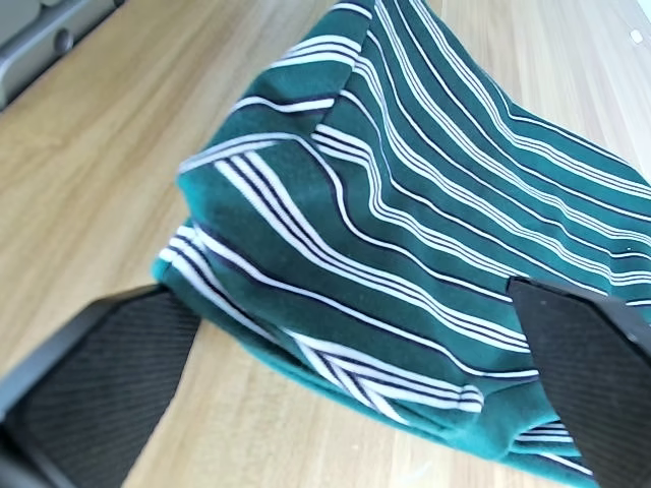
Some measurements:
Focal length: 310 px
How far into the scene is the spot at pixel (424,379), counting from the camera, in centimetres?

Looks like 11.7 cm.

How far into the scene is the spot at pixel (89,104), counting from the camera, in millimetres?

Looks like 105 mm.

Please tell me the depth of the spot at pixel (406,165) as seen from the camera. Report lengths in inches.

About 6.5 in from the camera.

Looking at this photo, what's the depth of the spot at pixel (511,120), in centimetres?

I'd estimate 23.5 cm.

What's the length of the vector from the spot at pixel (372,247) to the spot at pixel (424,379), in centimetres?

roughly 5.5 cm

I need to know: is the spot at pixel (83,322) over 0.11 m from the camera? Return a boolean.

False

